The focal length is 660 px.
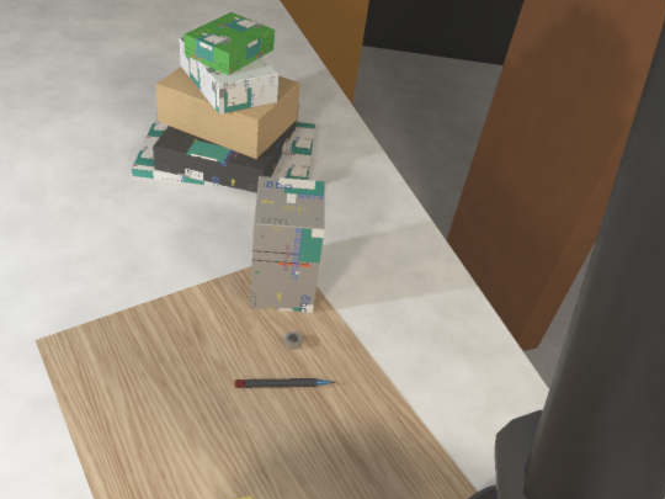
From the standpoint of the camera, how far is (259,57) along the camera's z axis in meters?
0.784

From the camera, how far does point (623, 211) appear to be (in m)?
0.263

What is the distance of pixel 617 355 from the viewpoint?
0.961ft

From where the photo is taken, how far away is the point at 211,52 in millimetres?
745

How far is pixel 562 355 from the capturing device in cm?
34.9

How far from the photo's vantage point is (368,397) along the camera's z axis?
0.624 m

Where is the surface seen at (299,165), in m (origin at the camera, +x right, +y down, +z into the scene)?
(-0.043, -0.110, 0.859)

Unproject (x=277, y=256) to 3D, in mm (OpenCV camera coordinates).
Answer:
(-54, 7, 635)

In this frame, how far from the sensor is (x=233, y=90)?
748 millimetres

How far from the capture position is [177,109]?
804 mm

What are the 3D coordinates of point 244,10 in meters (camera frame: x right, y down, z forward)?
(-0.163, -0.440, 1.205)

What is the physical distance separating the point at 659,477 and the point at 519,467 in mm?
114

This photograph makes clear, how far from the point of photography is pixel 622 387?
0.982ft
